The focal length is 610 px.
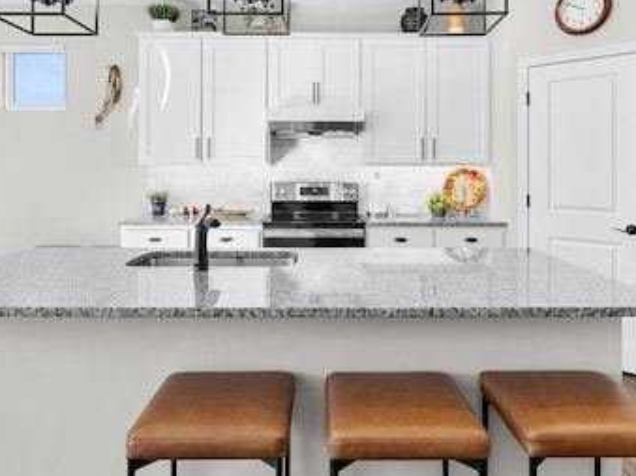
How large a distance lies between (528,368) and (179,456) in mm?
1169

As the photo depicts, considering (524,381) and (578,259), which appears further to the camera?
(578,259)

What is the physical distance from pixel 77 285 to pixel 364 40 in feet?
10.8

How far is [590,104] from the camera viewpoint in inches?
151

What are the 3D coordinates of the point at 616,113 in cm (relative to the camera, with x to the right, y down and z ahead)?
(185, -78, 373)

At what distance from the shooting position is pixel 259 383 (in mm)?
1896

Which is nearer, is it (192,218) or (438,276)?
(438,276)

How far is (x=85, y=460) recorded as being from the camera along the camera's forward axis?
2.11 m

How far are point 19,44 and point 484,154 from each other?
12.9 feet

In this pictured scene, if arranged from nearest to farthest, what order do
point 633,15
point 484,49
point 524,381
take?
point 524,381 < point 633,15 < point 484,49

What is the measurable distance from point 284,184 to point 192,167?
2.52 ft

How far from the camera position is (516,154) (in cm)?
430

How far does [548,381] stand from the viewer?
188 centimetres

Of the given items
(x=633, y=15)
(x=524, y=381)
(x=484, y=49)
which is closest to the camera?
(x=524, y=381)

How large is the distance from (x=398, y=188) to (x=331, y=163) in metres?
0.60

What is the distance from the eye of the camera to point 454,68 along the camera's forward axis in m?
4.63

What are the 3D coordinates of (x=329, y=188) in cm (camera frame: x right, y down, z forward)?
(9, -42, 500)

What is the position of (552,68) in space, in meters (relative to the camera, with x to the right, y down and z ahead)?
(1.56, -1.14, 3.99)

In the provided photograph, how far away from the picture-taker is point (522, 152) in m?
4.22

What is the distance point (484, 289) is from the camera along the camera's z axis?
6.38 ft

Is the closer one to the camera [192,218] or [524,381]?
[524,381]

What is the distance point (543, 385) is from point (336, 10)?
3.97 m

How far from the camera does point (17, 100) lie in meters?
5.15
